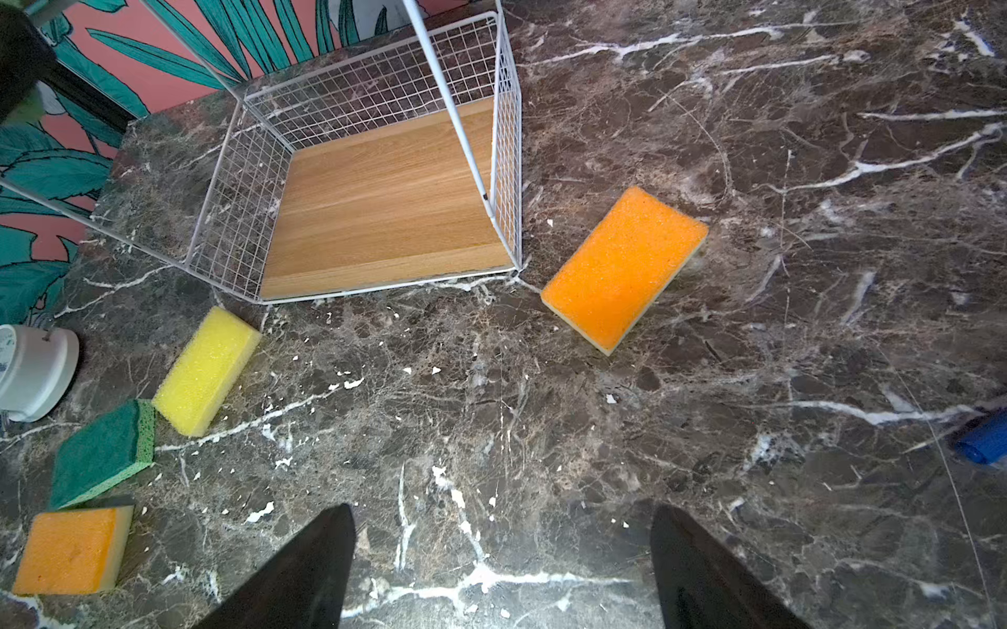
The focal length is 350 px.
**How wide should I open the fingers to get around the orange sponge located at [645, 239]? Reply in plain English.**
The orange sponge located at [645, 239]: about 7.0 cm.

**How long is the orange sponge located at [645, 239]? Reply in plain English.**
It comes to about 11.7 cm.

**In this picture, how far from the camera is the dark-faced green sponge located at [110, 448]? Reply in plain English.**
About 37.5 cm.

**The yellow sponge located at [201, 378] and the orange sponge located at [645, 239]: which one is nearer to the camera? Reply in plain English.**
The orange sponge, by the look of it.

